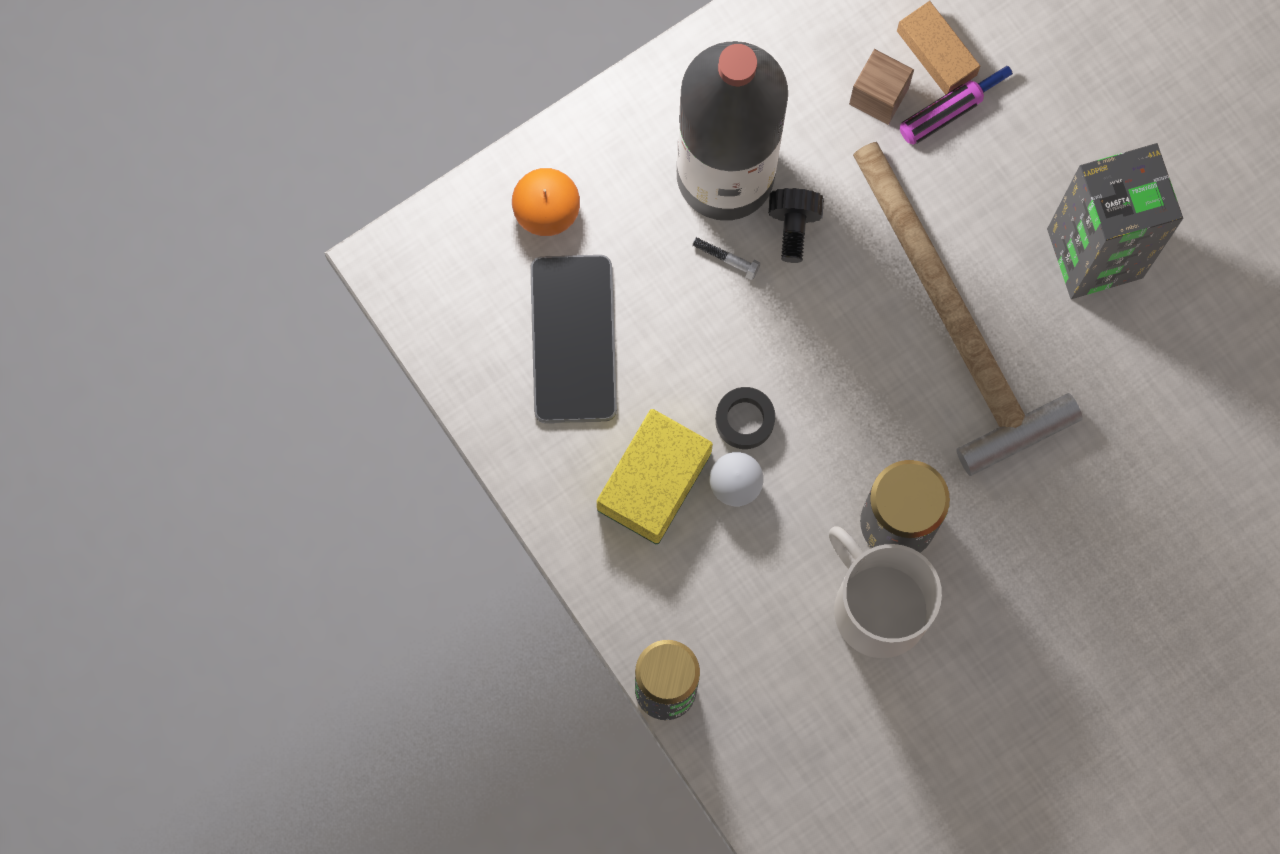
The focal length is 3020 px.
The camera sees the bottle at (730, 129) at a depth of eight feet.
Measured from the camera, the can at (905, 506) is eight feet away.
Relative to the camera, the bolt at (795, 217) sits at a depth of nine feet.
From the viewpoint of this photo, point (709, 178) is eight feet away.
Measured from the camera, point (872, 518) is eight feet away.
The z-distance from the camera to point (1011, 617) is nine feet.
The can at (905, 506) lies at a distance from the bottle at (730, 129) of about one foot.
